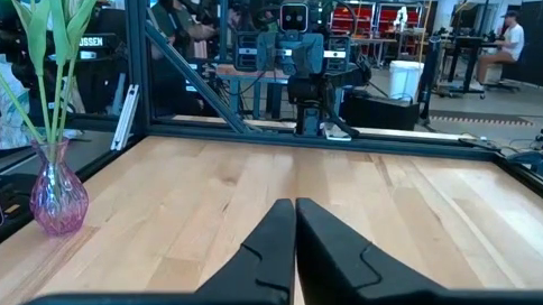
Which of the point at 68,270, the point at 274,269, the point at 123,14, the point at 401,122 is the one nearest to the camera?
the point at 274,269

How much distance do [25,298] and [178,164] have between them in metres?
0.35

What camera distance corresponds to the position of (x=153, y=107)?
0.81 meters

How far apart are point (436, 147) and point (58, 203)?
697 mm

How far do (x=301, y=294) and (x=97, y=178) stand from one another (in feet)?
1.27

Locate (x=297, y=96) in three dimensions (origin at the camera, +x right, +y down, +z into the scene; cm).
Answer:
(5.2, -11.2, 74.1)

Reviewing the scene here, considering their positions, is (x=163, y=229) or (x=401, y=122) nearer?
(x=163, y=229)

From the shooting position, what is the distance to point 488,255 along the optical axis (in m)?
0.44

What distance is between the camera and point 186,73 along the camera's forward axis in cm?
75.2

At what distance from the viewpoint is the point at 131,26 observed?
0.73m

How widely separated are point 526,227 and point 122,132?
0.69 metres

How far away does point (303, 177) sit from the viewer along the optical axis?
0.62 m

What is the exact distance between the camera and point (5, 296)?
1.045 feet

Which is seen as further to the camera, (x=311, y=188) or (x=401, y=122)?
(x=401, y=122)

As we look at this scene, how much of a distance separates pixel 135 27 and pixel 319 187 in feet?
1.60

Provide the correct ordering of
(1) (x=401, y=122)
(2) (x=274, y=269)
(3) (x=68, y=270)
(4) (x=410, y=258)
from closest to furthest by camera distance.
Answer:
(2) (x=274, y=269), (3) (x=68, y=270), (4) (x=410, y=258), (1) (x=401, y=122)

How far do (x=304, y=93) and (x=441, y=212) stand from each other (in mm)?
334

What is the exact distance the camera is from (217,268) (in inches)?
14.96

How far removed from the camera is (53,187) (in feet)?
1.29

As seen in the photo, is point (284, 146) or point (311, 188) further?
point (284, 146)

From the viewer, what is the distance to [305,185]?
1.954ft

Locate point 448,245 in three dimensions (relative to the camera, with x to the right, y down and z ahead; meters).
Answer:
(0.214, 0.113, 0.455)

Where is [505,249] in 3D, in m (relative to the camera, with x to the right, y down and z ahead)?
(0.283, 0.118, 0.456)
